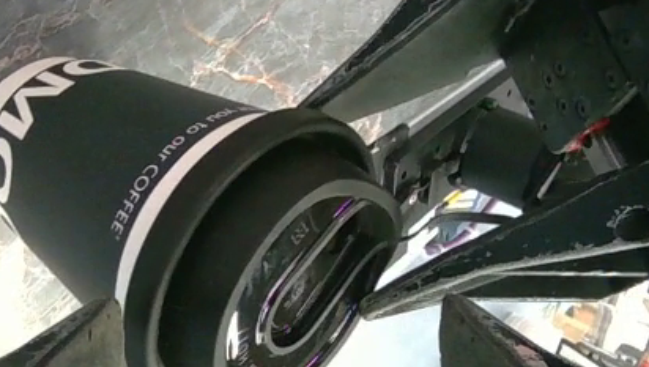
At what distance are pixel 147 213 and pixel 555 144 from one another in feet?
0.44

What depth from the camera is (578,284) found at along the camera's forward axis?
0.20 m

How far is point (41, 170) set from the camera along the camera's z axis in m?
0.18

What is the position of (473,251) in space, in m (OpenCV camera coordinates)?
(0.038, 0.018, 0.180)

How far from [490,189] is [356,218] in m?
0.32

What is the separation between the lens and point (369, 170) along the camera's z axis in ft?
0.63

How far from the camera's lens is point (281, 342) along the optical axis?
175mm

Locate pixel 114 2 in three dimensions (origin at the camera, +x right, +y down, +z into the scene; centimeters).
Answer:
(-7.4, -6.4, 24.0)

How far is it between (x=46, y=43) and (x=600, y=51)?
0.17 m

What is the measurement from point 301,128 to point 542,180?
0.33 meters

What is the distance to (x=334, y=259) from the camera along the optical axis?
182 mm

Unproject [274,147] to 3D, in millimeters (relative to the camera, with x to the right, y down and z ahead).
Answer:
(-12, -9, 166)

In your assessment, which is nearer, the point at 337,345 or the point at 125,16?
the point at 337,345

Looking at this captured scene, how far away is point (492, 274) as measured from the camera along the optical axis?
18.6 cm

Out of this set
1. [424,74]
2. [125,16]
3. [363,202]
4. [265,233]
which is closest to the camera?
[265,233]

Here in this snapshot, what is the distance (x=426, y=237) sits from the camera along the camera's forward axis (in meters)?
0.53

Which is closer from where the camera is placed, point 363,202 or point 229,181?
point 229,181

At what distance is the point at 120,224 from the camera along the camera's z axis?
15.7 centimetres

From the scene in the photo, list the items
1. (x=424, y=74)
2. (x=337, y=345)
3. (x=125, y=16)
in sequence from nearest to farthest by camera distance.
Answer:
(x=337, y=345), (x=424, y=74), (x=125, y=16)

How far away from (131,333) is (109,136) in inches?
2.13

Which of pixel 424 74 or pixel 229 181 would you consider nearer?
pixel 229 181

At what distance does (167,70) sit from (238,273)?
14.6cm

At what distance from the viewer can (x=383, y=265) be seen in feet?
0.65
